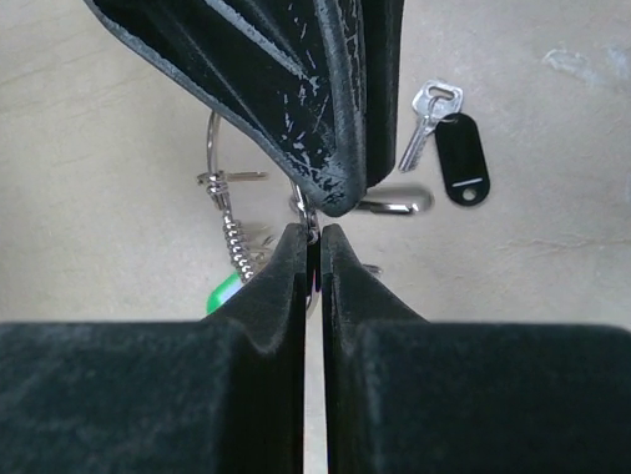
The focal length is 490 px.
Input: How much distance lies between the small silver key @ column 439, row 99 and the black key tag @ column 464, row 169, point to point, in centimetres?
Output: around 4.2 centimetres
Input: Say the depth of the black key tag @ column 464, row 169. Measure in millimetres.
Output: around 248 millimetres
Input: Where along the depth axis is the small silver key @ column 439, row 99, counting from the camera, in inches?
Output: around 10.4 inches
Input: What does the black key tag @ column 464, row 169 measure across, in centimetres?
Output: around 2.1 centimetres
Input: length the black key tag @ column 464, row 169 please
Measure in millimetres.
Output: around 48 millimetres
